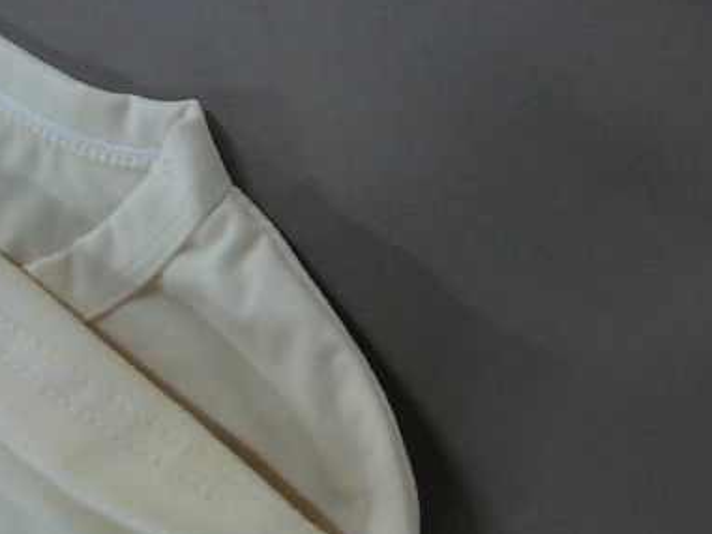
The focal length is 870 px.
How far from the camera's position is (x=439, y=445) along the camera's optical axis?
0.640 ft

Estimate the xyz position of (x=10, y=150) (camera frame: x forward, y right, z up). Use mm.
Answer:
(217, -89, 30)

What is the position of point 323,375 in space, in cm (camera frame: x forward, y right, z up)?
(19.3, -0.7, -2.4)

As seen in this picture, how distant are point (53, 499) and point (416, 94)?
12.9 cm

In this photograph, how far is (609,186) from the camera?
0.587 ft

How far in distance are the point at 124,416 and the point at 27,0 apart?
10.7 centimetres

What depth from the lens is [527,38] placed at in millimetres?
180

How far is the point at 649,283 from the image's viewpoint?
0.587 feet

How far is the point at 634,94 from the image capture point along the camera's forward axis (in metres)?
0.176

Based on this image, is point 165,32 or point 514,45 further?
point 165,32

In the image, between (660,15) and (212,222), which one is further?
(212,222)

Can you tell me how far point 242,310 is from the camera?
200 mm

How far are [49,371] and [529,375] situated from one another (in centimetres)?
11.2

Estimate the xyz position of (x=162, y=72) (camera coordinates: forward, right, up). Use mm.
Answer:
(203, -46, 47)

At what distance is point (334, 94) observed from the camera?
0.192m

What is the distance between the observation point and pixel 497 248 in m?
0.186

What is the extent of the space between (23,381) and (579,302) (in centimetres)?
13.2

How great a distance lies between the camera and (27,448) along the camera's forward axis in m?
0.206

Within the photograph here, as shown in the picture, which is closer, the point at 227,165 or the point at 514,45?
the point at 514,45

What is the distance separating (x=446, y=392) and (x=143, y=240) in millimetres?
80

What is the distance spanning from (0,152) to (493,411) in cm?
13.9
